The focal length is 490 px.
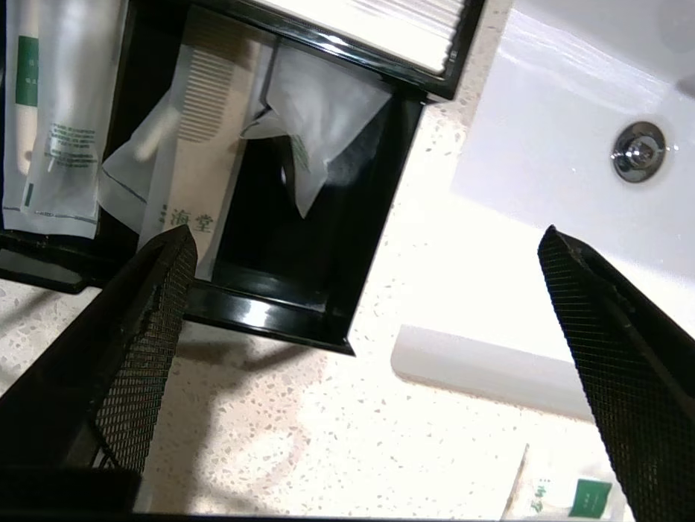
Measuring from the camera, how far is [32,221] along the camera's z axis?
0.742ft

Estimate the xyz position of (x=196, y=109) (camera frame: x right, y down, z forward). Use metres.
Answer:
(-0.070, -0.070, 0.223)

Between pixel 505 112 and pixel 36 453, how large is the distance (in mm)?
433

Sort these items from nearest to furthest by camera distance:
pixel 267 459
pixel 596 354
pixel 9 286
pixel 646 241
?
pixel 596 354 → pixel 9 286 → pixel 267 459 → pixel 646 241

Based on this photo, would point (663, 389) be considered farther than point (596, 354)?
No

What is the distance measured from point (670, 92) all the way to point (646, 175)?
0.08 metres

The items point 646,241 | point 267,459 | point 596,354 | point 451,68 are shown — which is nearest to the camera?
point 596,354

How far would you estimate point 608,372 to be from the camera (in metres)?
0.10

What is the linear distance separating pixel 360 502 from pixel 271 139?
23.5 centimetres

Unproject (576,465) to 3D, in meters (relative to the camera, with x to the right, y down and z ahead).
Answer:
(0.160, 0.143, 0.342)

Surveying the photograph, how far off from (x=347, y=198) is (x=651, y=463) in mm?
192

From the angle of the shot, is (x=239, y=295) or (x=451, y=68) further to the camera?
(x=239, y=295)

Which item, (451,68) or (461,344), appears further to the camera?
(461,344)

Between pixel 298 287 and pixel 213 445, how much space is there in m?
0.11

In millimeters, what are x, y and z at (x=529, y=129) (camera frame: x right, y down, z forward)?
(160, -117, 438)

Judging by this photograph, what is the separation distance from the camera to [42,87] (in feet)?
0.67

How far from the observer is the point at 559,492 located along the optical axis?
34.0 centimetres

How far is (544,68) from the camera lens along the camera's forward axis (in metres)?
0.42

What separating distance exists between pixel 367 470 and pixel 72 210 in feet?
0.76

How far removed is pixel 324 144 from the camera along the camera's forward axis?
0.754ft

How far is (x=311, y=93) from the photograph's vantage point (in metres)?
0.22

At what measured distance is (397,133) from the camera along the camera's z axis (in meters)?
0.23

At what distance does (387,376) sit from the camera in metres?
0.30
